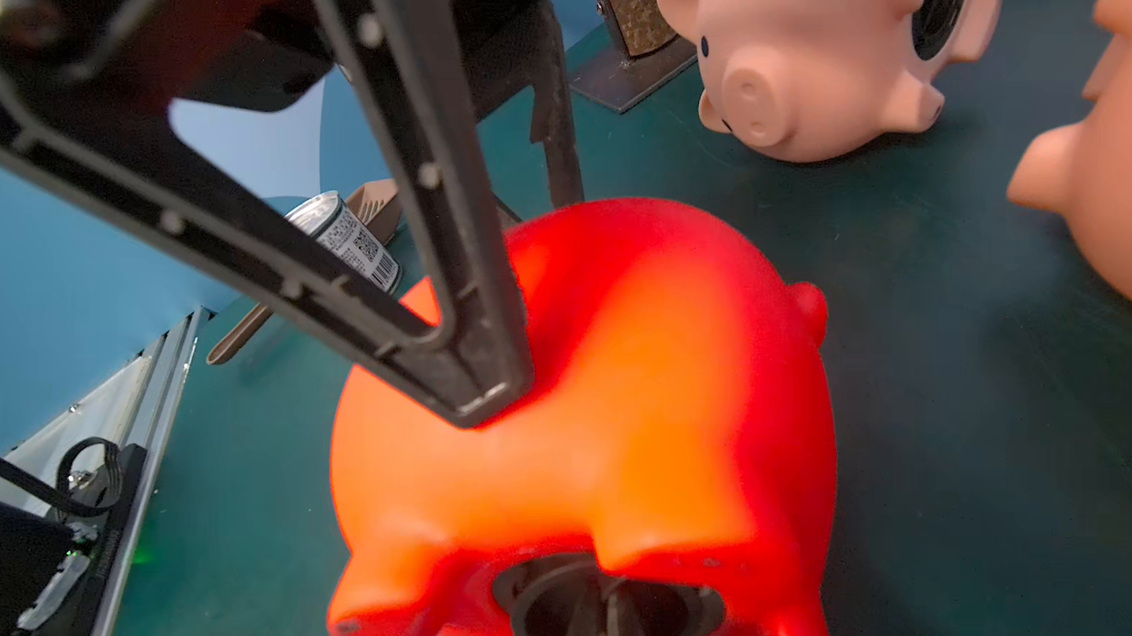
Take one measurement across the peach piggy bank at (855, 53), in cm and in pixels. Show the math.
Actual span ≈ 11.7 cm
Opposite edges: (699, 53), (982, 53)
Span in pixels = 982 - 699 = 283 px
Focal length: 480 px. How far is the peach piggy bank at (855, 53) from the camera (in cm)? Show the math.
Depth = focal length * actual span / span in pixels = 480 * 11.7 / 283 = 19.8 cm
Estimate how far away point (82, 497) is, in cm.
33.2
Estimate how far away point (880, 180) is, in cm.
21.1
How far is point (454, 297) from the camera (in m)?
0.074
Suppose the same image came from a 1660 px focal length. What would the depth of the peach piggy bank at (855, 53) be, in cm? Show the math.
Depth = focal length * actual span / span in pixels = 1660 * 11.7 / 283 = 68.6 cm
